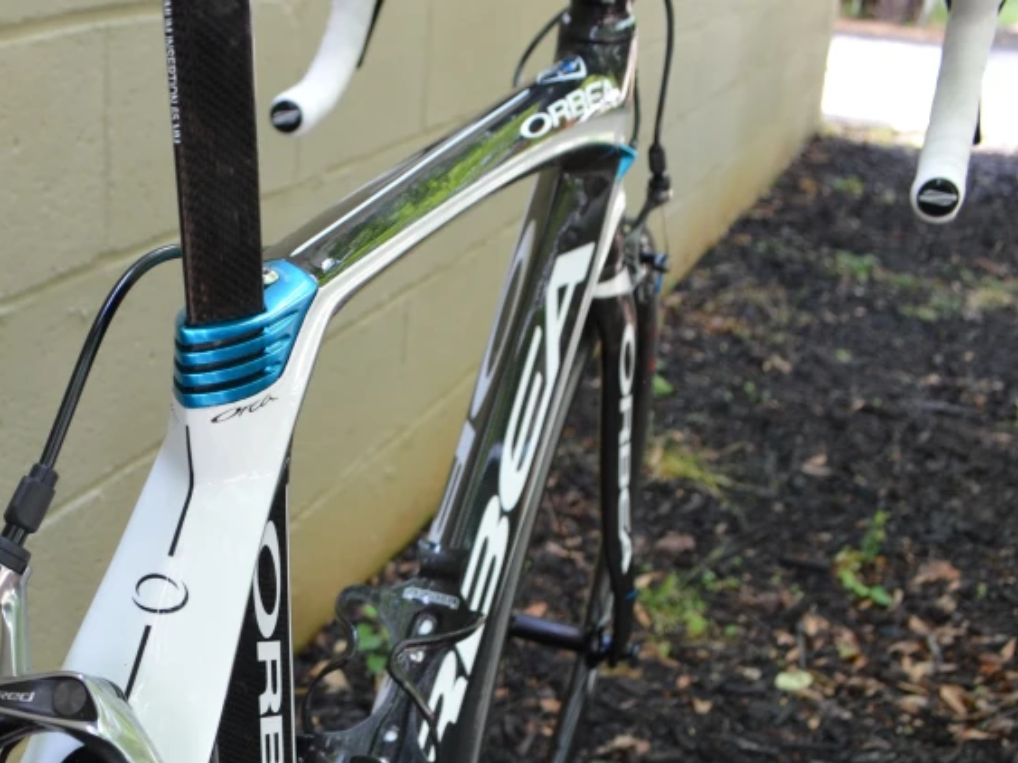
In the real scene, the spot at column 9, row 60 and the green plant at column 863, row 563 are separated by one hundred forty-three centimetres, point to point.
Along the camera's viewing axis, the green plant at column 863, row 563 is two hundred forty-nine centimetres out.
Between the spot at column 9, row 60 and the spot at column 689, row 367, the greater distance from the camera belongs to the spot at column 689, row 367.
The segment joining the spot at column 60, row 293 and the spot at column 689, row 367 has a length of one hundred eighty centimetres.
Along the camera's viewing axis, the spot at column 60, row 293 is one hundred fifty-seven centimetres out.
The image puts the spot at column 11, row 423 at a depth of one hundred fifty-five centimetres.
